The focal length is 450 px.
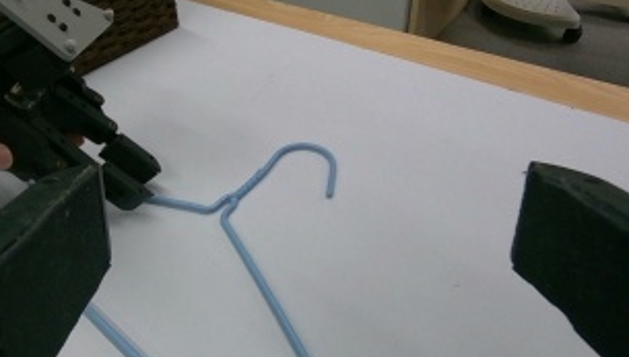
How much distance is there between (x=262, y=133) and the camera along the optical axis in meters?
0.369

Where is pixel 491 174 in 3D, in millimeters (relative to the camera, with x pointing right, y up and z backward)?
(125, 4, -333)

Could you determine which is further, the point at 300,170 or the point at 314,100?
the point at 314,100

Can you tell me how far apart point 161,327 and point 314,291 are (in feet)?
0.286

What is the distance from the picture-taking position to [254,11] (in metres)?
0.578

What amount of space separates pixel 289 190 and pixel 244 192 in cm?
3.2

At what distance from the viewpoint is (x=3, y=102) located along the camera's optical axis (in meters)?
0.228

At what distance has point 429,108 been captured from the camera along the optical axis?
0.393 m

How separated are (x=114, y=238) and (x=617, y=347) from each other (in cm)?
27.6

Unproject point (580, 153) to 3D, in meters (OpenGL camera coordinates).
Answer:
(0.195, 0.019, -0.350)

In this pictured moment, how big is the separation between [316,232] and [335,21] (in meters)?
0.357

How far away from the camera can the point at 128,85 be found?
424 mm

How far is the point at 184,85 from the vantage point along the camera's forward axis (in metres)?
0.423

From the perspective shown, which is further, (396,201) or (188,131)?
(188,131)

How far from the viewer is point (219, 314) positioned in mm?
249

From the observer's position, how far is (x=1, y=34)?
0.720 feet

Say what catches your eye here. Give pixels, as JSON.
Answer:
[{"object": "hanger", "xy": [232, 203]}]

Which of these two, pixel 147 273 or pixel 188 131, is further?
pixel 188 131
